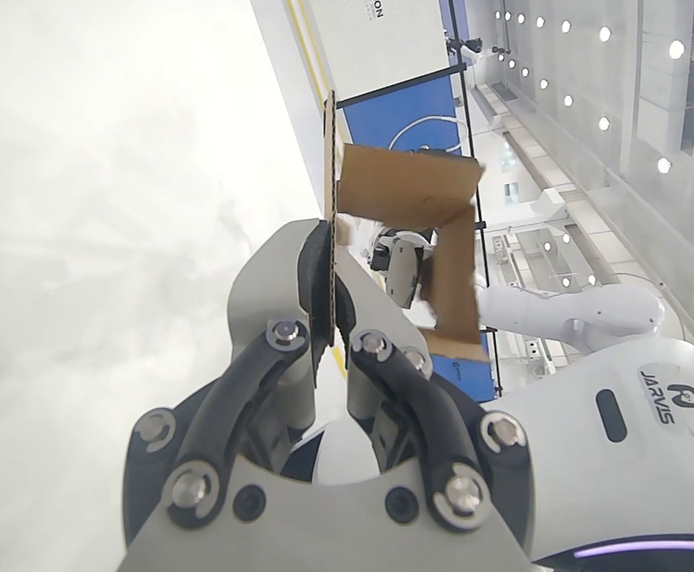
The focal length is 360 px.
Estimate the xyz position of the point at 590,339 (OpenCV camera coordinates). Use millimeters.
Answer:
(416, 91, 628)

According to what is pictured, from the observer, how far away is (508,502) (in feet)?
0.215

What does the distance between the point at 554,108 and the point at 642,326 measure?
742.0cm

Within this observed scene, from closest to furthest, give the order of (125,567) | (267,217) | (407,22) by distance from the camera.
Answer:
(125,567)
(267,217)
(407,22)

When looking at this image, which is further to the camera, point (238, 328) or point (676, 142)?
point (676, 142)

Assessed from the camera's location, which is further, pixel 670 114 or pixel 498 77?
pixel 498 77

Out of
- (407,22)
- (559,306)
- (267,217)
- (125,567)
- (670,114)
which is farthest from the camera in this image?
(670,114)

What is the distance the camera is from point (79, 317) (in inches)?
10.58

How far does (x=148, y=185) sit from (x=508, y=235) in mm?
6549

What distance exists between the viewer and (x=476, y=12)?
6044 mm

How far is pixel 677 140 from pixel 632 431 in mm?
5949

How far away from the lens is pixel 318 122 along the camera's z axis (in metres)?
2.838

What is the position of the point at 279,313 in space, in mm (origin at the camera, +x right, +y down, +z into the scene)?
(-19, 8, 99)

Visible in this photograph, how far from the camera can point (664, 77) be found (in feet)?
13.645

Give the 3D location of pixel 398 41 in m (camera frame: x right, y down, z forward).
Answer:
(0.401, -1.875, 2.575)

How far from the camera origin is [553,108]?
249.00 inches

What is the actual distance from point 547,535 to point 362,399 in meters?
0.508

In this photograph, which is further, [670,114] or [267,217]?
[670,114]

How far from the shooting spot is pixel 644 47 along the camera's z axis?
429.9 cm

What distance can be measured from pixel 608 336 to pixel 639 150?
6132mm

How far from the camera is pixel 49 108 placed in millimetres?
248

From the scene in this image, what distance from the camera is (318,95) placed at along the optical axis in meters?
2.915

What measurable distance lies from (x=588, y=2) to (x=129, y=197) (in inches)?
280.04
